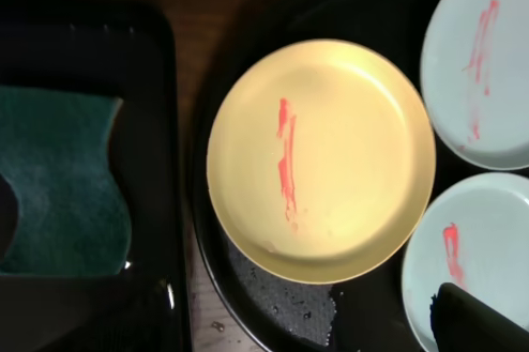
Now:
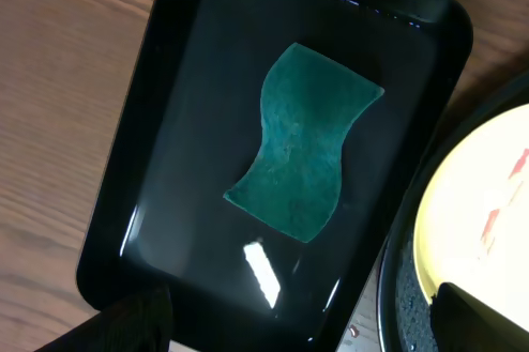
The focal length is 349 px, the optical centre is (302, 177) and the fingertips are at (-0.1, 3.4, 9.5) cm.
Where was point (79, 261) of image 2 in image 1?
out of view
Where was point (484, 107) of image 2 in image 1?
[223, 80]
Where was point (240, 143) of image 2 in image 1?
out of view
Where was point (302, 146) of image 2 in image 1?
[58, 185]
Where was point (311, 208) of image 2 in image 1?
[102, 240]
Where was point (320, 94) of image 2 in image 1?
[50, 127]
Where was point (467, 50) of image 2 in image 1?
[172, 38]
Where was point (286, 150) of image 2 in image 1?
[43, 196]
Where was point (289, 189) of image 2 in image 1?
[68, 233]
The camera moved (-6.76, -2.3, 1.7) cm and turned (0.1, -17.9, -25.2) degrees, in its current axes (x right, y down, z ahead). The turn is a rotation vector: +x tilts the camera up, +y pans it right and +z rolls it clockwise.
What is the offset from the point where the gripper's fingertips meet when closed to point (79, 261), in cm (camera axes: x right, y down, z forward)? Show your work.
In image 1: out of view, so can't triangulate
Depth: about 24.2 cm
Right of the camera: about -15.7 cm
Down from the camera: about 5.9 cm
From the fingertips = (right, down, depth) - fingertips = (-15.7, 5.9, 24.2) - (-0.1, 3.4, 9.5) = (-15.6, 2.5, 14.7) cm
Between the fingers? no
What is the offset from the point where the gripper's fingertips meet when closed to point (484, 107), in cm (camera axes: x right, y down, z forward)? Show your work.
In image 1: (223, 80)
Lens distortion: small
Without the rotation = (223, 80) rotated by (-0.1, 17.9, 25.2) degrees = (378, 80)
Shift in x = 378 - 484 = -106 px
Pixels from centre = 378 - 302 = 76 px
Depth = (focal length * move right - pixels from centre * move ahead) / shift = (349 * (-6.76) - 76 * 1.7) / (-106) = (-2359.24 - 129.2) / (-106) = -2488.44 / (-106) = 23.5 cm
Right of the camera = (x - centre x) * depth / focal length = (484 - 302) * 23.5 / 349 = 12.3 cm
Down from the camera = (y - centre y) * depth / focal length = (107 - 177) * 23.5 / 349 = -4.7 cm
From the fingertips = (right, down, depth) - fingertips = (12.3, -4.7, 23.5) - (-0.1, 3.4, 9.5) = (12.4, -8.1, 14.0) cm
Between the fingers? no
